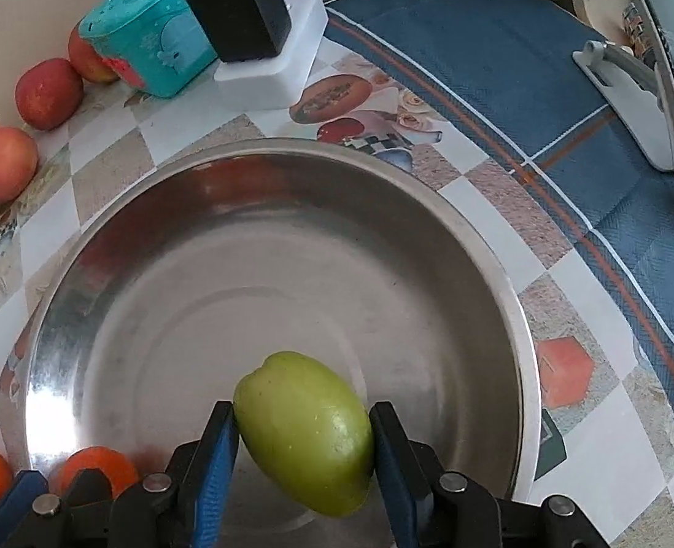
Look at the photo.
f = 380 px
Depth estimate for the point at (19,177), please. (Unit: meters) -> 0.233 meters from the camera.
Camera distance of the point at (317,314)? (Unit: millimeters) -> About 162 millimeters from the camera.
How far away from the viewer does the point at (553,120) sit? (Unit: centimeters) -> 18.3 centimeters.
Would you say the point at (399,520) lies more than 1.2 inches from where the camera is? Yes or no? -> Yes.
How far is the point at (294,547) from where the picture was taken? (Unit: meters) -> Maybe 0.124 meters.
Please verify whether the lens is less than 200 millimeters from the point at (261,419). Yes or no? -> Yes.
